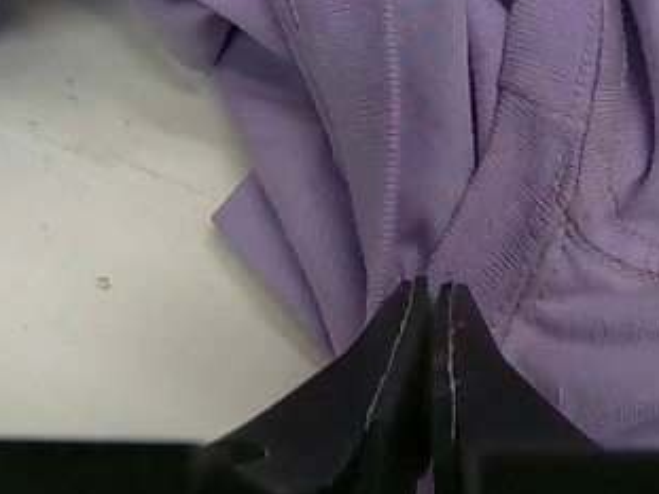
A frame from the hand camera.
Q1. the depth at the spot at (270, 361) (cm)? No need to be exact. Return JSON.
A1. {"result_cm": 17}

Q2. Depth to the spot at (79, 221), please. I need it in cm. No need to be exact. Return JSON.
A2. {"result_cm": 18}

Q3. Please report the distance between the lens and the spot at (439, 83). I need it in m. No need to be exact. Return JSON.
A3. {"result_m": 0.15}

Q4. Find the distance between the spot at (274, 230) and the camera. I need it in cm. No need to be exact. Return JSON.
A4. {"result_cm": 17}

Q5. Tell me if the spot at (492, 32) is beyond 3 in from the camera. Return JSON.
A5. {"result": true}

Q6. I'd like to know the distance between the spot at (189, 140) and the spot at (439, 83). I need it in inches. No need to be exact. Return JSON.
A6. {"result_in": 2}

